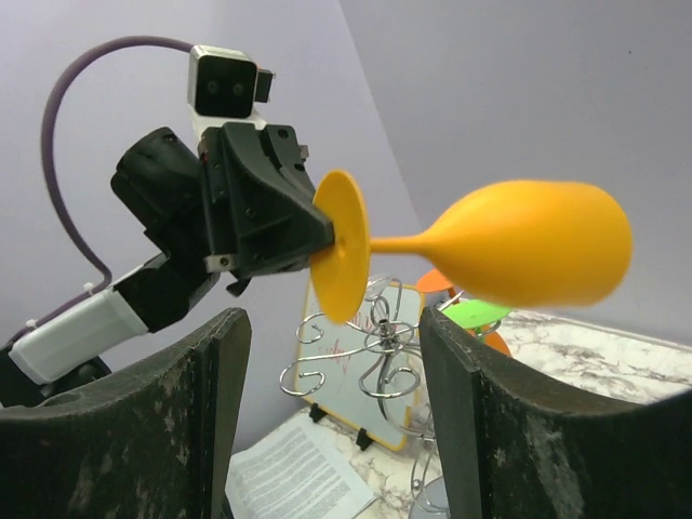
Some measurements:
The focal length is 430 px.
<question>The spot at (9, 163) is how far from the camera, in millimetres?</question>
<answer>670</answer>
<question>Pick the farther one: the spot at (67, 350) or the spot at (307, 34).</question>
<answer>spot at (307, 34)</answer>
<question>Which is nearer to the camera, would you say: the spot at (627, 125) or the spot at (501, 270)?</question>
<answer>spot at (501, 270)</answer>
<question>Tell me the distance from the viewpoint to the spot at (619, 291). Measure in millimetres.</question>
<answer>769</answer>
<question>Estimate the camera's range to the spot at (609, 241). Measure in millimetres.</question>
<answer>227</answer>
